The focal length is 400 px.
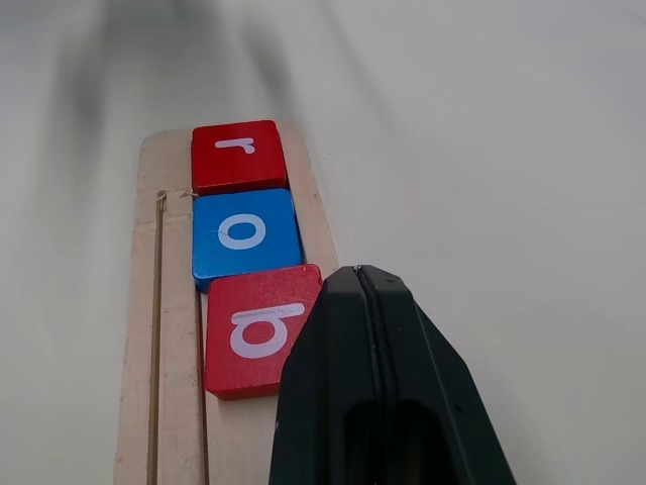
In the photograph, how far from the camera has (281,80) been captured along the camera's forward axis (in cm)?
18.4

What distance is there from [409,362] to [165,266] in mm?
85

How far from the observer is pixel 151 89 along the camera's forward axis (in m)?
0.176

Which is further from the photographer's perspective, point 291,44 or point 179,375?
point 291,44

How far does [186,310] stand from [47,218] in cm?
6.6

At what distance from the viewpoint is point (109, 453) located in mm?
97

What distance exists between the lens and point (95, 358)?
0.110 metres

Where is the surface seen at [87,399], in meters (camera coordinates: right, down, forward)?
(-0.061, 0.041, 0.104)

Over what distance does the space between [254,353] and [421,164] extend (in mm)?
98

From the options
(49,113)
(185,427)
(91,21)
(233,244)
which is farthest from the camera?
(91,21)

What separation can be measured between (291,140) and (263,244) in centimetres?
5.2

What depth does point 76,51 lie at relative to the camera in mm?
191

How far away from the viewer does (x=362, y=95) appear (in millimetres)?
180

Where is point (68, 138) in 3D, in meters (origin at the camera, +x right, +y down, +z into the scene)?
(-0.101, -0.041, 0.157)

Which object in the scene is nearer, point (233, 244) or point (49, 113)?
point (233, 244)

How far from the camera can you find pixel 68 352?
0.110 m

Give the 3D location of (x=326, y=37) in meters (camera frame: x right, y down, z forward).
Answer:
(0.003, -0.106, 0.205)

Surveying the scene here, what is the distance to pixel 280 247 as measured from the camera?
4.72 inches

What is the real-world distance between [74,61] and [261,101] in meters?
0.095

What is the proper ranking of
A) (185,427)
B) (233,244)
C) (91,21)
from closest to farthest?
1. (185,427)
2. (233,244)
3. (91,21)

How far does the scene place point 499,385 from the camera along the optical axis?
0.110m

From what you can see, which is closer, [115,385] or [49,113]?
[115,385]
